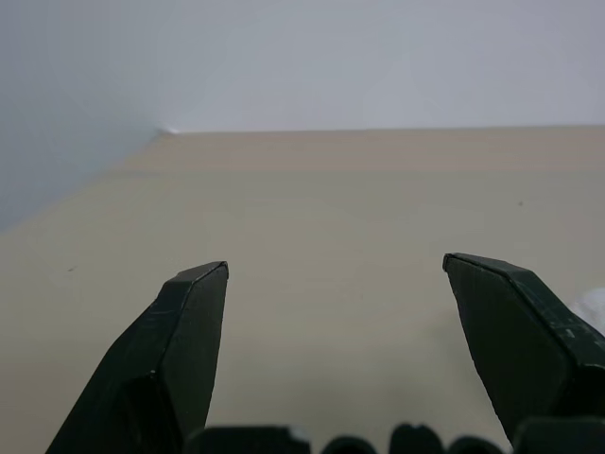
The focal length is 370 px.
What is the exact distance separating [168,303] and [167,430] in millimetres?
22

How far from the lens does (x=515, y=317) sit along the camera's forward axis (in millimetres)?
71

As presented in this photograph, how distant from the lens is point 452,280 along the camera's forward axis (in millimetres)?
100

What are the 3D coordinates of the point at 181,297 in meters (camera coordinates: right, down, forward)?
(-0.023, 0.013, 0.072)

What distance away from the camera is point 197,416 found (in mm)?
69

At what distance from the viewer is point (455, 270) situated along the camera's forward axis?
9.7 cm

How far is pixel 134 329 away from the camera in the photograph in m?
0.065

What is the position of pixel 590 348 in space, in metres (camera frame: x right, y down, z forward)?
(0.047, 0.019, 0.059)

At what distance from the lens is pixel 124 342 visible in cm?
6.3

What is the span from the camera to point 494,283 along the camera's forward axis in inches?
3.06

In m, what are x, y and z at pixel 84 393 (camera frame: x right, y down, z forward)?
(-0.034, 0.025, 0.057)

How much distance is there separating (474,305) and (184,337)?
65 mm

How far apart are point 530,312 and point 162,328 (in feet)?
0.217

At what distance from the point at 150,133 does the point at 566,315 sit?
0.653m

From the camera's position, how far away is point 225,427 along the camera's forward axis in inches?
1.92

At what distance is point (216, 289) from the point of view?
9.1 cm
